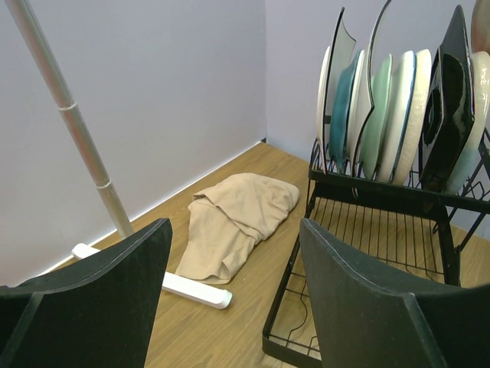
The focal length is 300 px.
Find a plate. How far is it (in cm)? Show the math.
Pixel: (371, 137)
Opposite edges: (364, 174), (387, 57)
Apparent span = sqrt((387 - 364)^2 + (174 - 57)^2) = 119 px
Physical span ≈ 16.7 cm
Depth = focal length * physical span / apparent span = 300 * 16.7 / 119 = 42.1 cm
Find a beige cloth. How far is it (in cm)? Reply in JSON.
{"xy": [235, 214], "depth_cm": 69.8}
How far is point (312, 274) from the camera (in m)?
0.12
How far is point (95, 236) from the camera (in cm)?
70.3
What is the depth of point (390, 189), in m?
0.43
